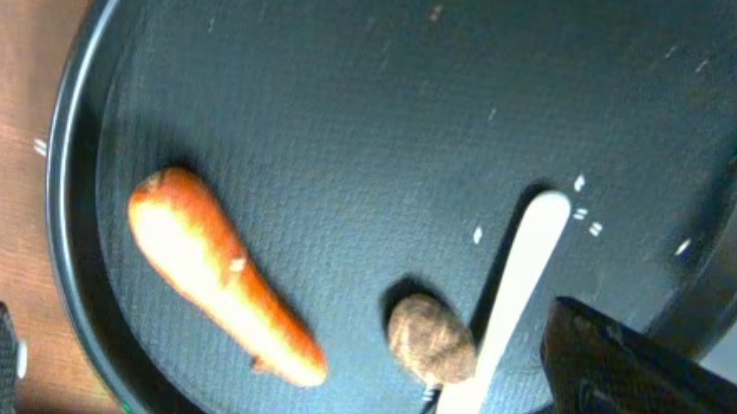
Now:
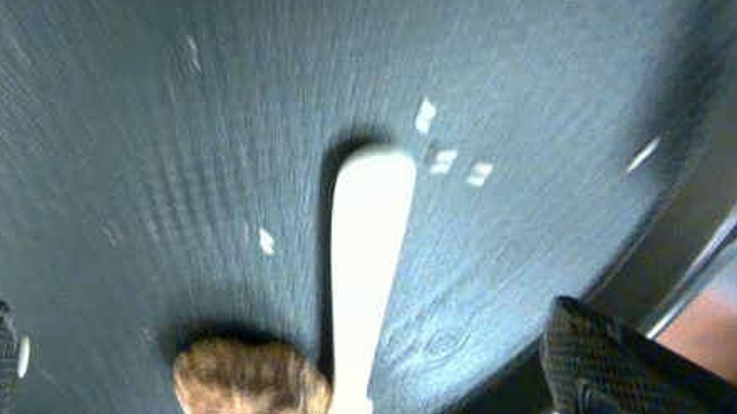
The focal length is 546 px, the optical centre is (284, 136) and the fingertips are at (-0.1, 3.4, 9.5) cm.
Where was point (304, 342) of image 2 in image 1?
[463, 319]
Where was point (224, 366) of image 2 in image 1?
[434, 310]
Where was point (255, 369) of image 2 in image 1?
[450, 318]
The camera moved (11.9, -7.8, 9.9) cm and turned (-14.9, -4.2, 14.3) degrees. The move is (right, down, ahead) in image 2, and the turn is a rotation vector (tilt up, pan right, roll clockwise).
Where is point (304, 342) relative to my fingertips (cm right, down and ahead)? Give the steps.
Same point in image 1: (463, 319)
Lens distortion: small
Without the rotation = (463, 319) rotated by (14.9, 4.2, -14.3) degrees = (522, 122)
Parallax in y = 122 - 342 = -220 px
Pixels from centre = 122 - 136 = -14 px
Depth = (focal length * move down - pixels from centre * move ahead) / parallax = (546 * (-7.8) - (-14) * 9.9) / (-220) = (-4258.8 - (-138.6)) / (-220) = -4120.2 / (-220) = 18.7 cm
Right of the camera = (x - centre x) * depth / focal length = (304 - 284) * 18.7 / 546 = 0.7 cm
Down from the camera = (y - centre y) * depth / focal length = (342 - 136) * 18.7 / 546 = 7.1 cm
Offset = (right, down, depth) - fingertips = (0.7, 7.1, 18.7) - (-0.1, 3.4, 9.5) = (0.8, 3.7, 9.2) cm
Between the fingers? no
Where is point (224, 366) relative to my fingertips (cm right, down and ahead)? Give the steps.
Same point in image 1: (434, 310)
Lens distortion: small
Without the rotation = (434, 310) rotated by (14.9, 4.2, -14.3) degrees = (492, 120)
Parallax in x = 492 - 224 = 268 px
Pixels from centre = 492 - 284 = 208 px
Depth = (focal length * move right - pixels from centre * move ahead) / parallax = (546 * 11.9 - 208 * 9.9) / 268 = (6497.4 - 2059.2) / 268 = 4438.2 / 268 = 16.6 cm
Right of the camera = (x - centre x) * depth / focal length = (224 - 284) * 16.6 / 546 = -1.8 cm
Down from the camera = (y - centre y) * depth / focal length = (366 - 136) * 16.6 / 546 = 7.0 cm
Offset = (right, down, depth) - fingertips = (-1.8, 7.0, 16.6) - (-0.1, 3.4, 9.5) = (-1.7, 3.6, 7.1) cm
Between the fingers? no
